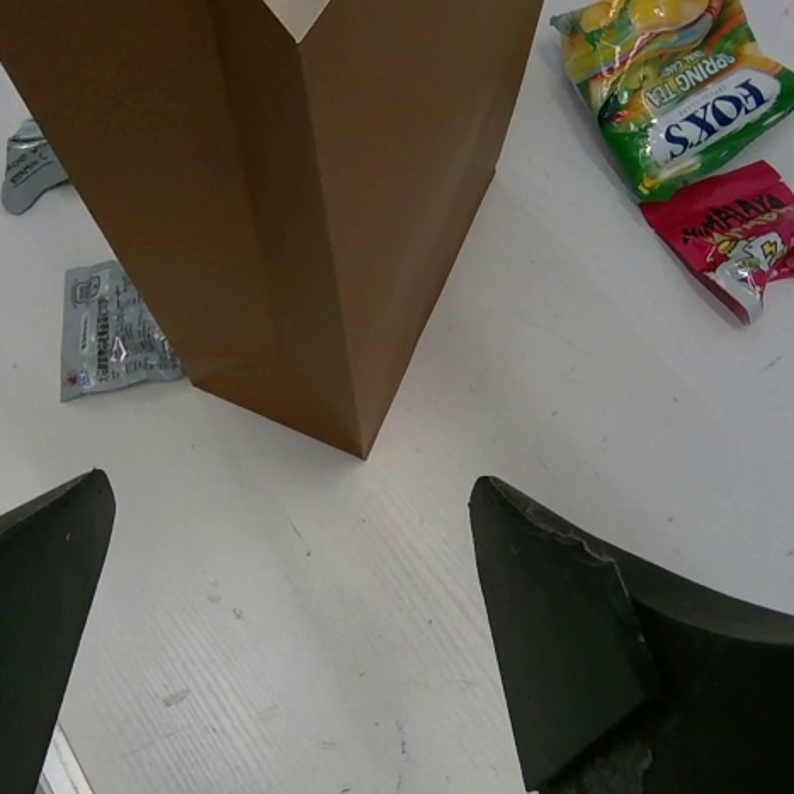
sideways offset the red packet at pixel [743, 233] vs gripper
No need to be exact. Reply in plain English. -> The off-center distance of the red packet at pixel [743, 233] from the gripper centerline is 25 centimetres to the right.
remaining fingertip advance to the red packet at pixel [743, 233]? No need to be exact. Reply in plain English. -> Along the gripper's pointing direction, the red packet at pixel [743, 233] lies ahead of the fingertips by 25 centimetres.
